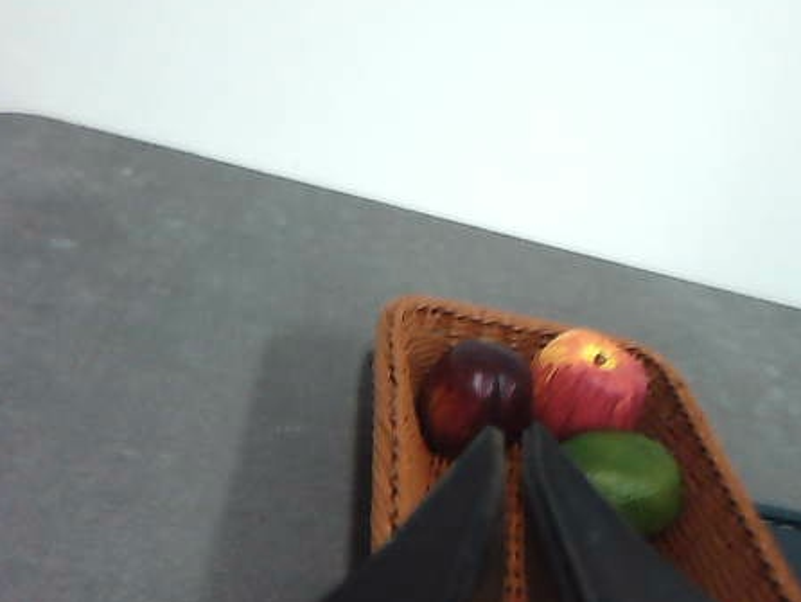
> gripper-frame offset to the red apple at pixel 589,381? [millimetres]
Right 41 millimetres, down 152 millimetres and forward 292 millimetres.
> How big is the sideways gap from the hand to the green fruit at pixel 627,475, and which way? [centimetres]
Right 5.6 centimetres.
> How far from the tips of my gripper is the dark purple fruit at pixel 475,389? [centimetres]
Approx. 31.2 centimetres.
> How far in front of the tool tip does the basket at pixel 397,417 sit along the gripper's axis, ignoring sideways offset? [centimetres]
Approx. 22.9 centimetres.
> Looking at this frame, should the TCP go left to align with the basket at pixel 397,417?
Yes.
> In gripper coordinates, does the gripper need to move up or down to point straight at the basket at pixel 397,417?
Down.
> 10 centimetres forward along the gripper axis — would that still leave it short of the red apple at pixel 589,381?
Yes.
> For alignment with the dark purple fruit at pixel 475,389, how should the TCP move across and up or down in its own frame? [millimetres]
Left 22 millimetres and down 147 millimetres.
